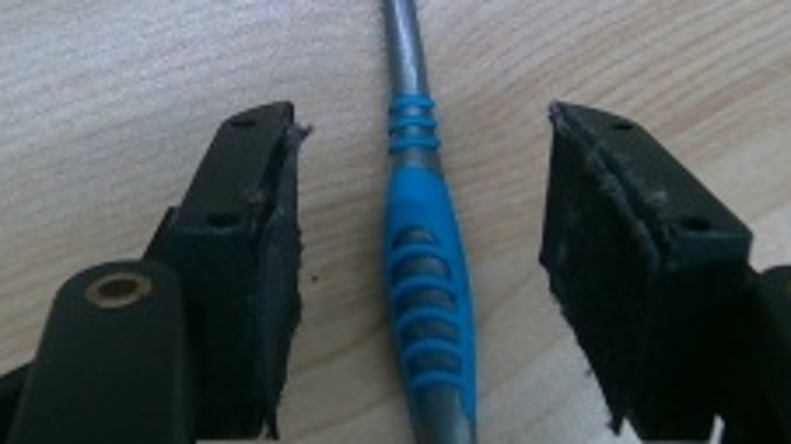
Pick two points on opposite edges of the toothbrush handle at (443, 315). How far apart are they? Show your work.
Actual span ≈ 1.2 cm
Opposite edges: (395, 322), (471, 312)
Span in the image = sqrt((471 - 395)^2 + (322 - 312)^2) = 77 px
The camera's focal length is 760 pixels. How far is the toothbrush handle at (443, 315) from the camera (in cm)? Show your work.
Depth = focal length * actual span / span in the image = 760 * 1.2 / 77 = 11.8 cm
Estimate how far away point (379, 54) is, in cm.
13.3
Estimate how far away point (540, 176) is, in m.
0.129
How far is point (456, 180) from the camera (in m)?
0.129
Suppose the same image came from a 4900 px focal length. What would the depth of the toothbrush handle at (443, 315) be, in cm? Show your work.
Depth = focal length * actual span / span in the image = 4900 * 1.2 / 77 = 76.4 cm
